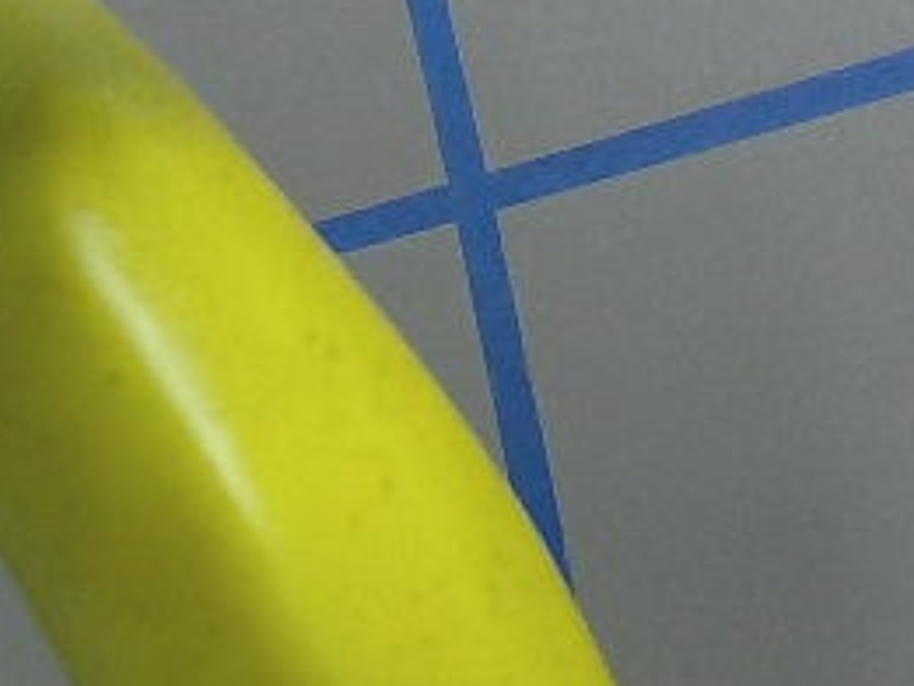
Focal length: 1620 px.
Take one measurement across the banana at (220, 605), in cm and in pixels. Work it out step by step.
Actual size ≈ 4.0 cm
Endpoints: (70, 675), (499, 477)
Size in pixels = √((499 - 70)² + (675 - 477)²) = 472 px
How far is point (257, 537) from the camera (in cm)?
12.5
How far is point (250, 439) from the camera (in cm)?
12.8
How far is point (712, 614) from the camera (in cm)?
36.7
